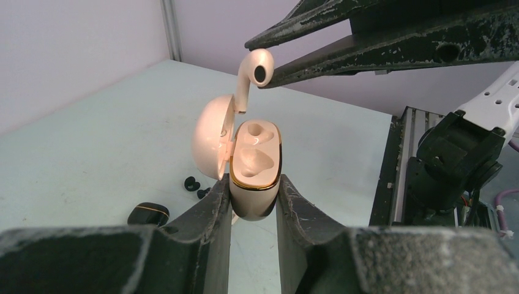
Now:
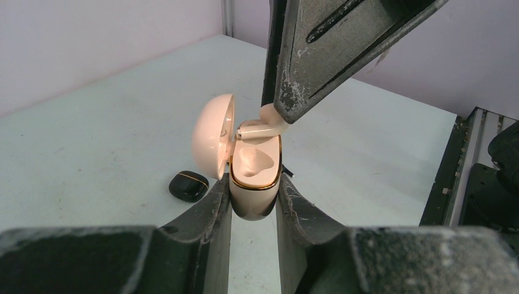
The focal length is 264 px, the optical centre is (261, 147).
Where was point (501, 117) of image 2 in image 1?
[427, 113]
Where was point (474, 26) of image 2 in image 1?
hidden
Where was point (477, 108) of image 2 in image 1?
[407, 107]
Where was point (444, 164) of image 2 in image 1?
[385, 161]
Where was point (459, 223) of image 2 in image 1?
[402, 214]
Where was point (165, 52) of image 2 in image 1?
[112, 82]
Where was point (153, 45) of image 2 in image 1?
[98, 76]
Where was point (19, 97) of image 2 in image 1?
out of view
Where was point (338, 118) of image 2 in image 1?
[289, 130]
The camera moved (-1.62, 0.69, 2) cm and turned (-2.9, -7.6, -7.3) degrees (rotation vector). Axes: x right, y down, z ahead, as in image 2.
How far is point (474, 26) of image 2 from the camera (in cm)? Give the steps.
In image 1: hidden, so can't triangulate
Depth by eye ≈ 51.2 cm
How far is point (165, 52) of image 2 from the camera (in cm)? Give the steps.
In image 1: (112, 82)
Lens distortion: small
Without the rotation = (112, 82) rotated by (2.9, 7.6, 7.3) degrees = (163, 57)
Shift in y = 57 - 52 = 5 px, too small to triangulate
Depth by eye ≈ 73.0 cm
